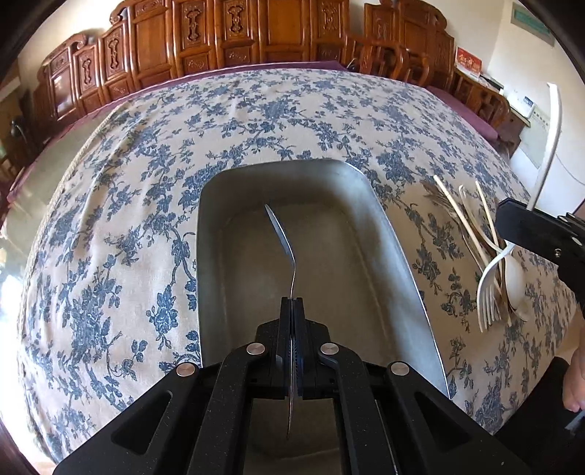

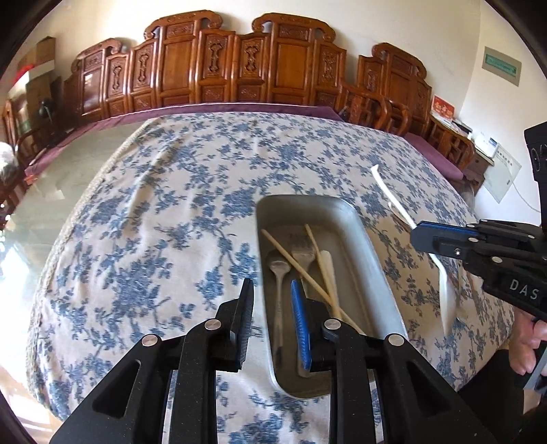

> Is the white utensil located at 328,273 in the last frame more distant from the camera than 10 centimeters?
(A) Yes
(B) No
A
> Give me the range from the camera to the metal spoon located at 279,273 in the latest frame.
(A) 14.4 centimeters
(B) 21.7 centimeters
B
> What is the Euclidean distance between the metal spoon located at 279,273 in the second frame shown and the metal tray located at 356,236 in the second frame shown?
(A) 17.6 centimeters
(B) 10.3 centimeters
B
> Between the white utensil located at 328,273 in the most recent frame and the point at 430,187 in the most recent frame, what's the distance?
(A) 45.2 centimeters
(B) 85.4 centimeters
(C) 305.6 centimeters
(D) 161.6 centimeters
A
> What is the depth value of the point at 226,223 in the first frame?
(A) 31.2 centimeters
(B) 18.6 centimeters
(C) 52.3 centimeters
B
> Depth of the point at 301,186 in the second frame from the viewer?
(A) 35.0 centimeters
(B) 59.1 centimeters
A
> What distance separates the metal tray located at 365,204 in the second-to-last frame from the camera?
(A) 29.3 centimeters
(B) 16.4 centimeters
B
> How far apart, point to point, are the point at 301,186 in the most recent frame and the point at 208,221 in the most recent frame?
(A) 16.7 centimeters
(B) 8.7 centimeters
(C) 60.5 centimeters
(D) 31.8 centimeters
A
